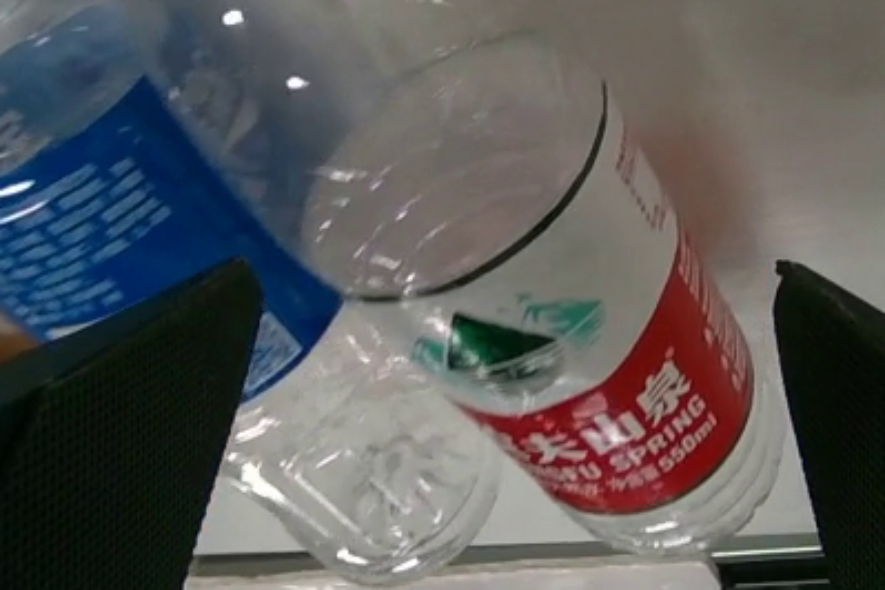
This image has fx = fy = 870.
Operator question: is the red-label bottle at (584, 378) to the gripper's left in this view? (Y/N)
N.
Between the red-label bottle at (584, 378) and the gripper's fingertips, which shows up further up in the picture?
The gripper's fingertips.
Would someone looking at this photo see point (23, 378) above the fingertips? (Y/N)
N.
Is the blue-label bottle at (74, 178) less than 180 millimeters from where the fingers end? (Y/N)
Y.
